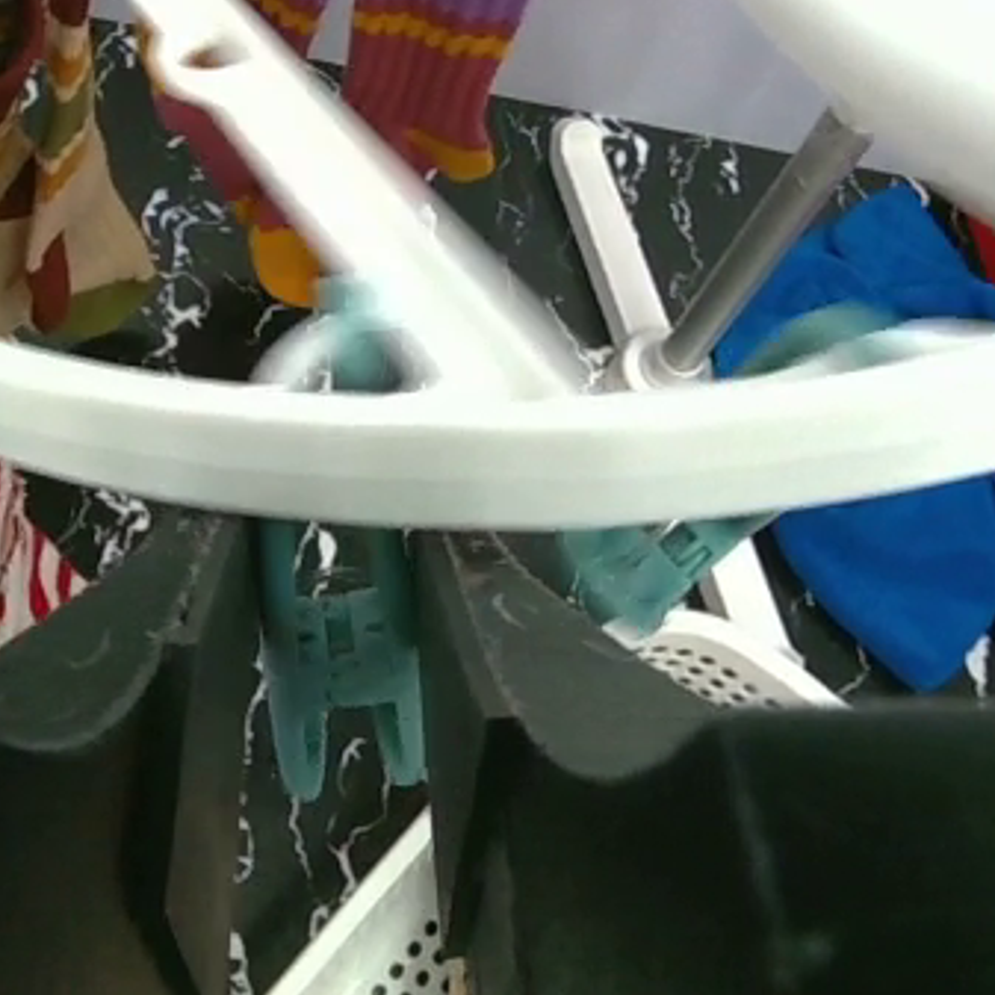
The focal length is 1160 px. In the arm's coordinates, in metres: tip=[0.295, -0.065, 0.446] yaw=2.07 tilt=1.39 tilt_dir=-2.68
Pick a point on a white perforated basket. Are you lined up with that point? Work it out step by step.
White perforated basket: pixel (364, 990)
Going straight down, the gripper lands at: (187, 866)
Error right in the image ≈ 0.081 m
Error up in the image ≈ -0.049 m
Image right, in the arm's axes = (cos(yaw), sin(yaw)) = (cos(2.07), sin(2.07)) = (-0.479, 0.878)
Image up, in the arm's axes = (-sin(yaw), cos(yaw)) = (-0.878, -0.479)
Move = error right × image right + error up × image up = 0.081 × (-0.479, 0.878) + (-0.049) × (-0.878, -0.479) = (0.004, 0.095) m
Target = tip + move = (0.295, -0.065) + (0.004, 0.095) = (0.299, 0.030) m
Length of the move = √(0.004² + 0.095²) = 0.095 m
Lined up (within 0.02 m)? 0.095 ≥ 0.02, so no
